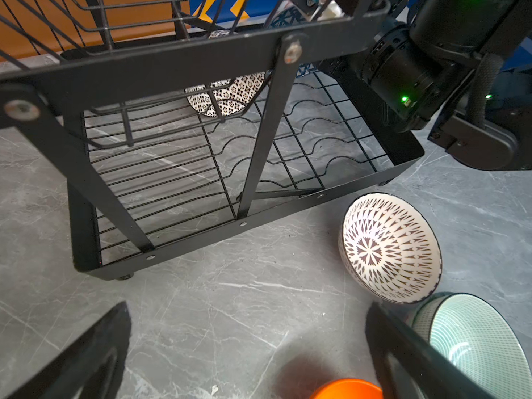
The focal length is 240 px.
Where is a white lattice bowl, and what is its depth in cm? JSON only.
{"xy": [387, 241], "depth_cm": 31.5}
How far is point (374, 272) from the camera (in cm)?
29.8
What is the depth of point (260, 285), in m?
0.288
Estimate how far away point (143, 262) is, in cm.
24.2
